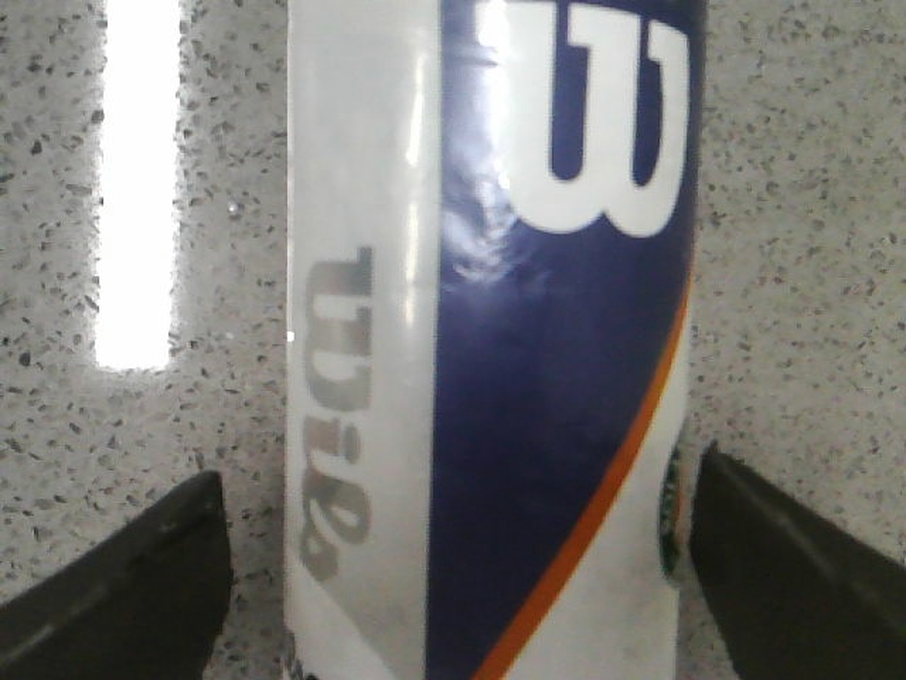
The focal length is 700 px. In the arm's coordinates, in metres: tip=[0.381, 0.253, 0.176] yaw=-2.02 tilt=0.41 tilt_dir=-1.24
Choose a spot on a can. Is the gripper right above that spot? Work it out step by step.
Can: pixel (496, 326)
Where the gripper would land: (466, 515)
Gap right in the picture: about -0.003 m
Gap up in the picture: about 0.033 m
Picture right, in the arm's axes = (cos(yaw), sin(yaw)) = (cos(-2.02), sin(-2.02)) = (-0.434, -0.901)
Picture up, in the arm's axes = (-sin(yaw), cos(yaw)) = (0.901, -0.434)
Move = gap right * picture right + gap up * picture up = -0.003 * (-0.434, -0.901) + 0.033 * (0.901, -0.434) = (0.031, -0.012) m
Target = tip + move = (0.381, 0.253) + (0.031, -0.012) = (0.412, 0.241) m
Distance to move = sqrt(0.031^2 + (-0.012)^2) = 0.033 m
Lined up (within 0.02 m)? 0.033 >= 0.02, so no
